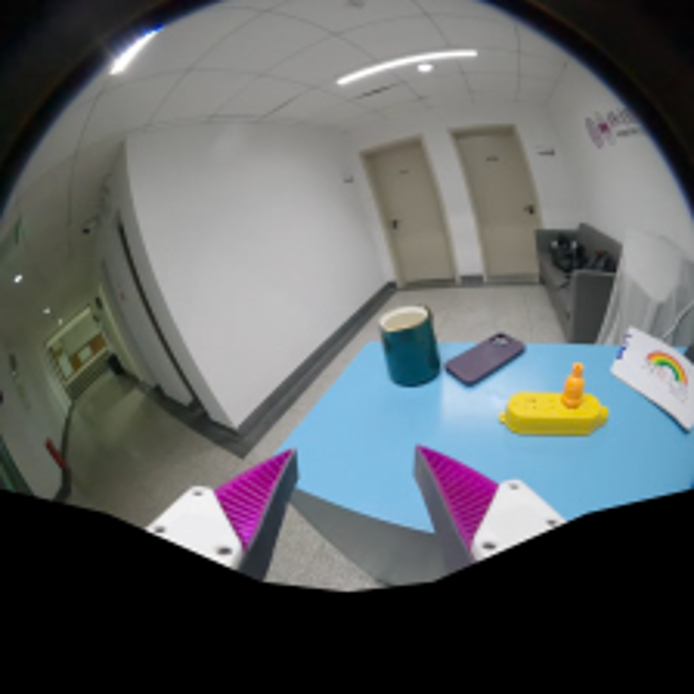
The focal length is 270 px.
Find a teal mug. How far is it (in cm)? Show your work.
Pixel: (407, 342)
Opposite edges: (386, 350), (435, 342)
Apparent span = sqrt((435 - 386)^2 + (350 - 342)^2) = 50 px
Actual span ≈ 8.5 cm
Distance from the camera = focal length * actual span / apparent span = 270 * 8.5 / 50 = 45.9 cm
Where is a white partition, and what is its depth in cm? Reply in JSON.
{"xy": [218, 264], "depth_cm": 171.2}
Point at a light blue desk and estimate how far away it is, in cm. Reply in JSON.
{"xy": [466, 435], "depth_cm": 34.0}
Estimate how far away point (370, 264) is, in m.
3.557
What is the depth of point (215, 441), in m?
1.882
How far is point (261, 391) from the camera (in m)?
2.052
